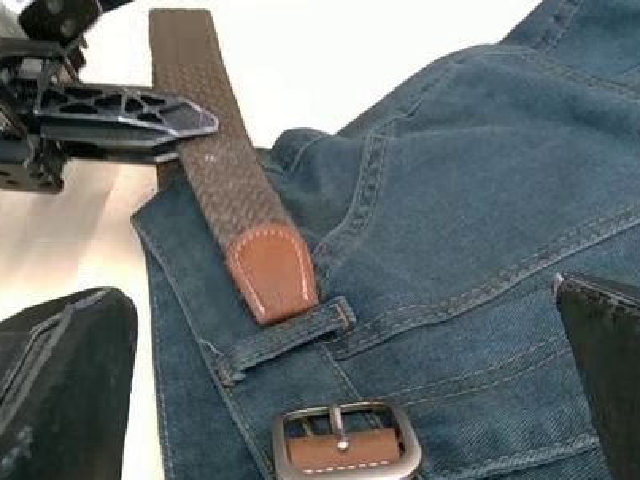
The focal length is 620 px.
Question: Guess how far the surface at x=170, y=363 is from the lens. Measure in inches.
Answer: I'd say 9.2 inches.

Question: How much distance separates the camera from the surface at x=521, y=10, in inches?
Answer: Looks like 15.3 inches.

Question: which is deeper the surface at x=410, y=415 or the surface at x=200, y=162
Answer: Probably the surface at x=200, y=162.

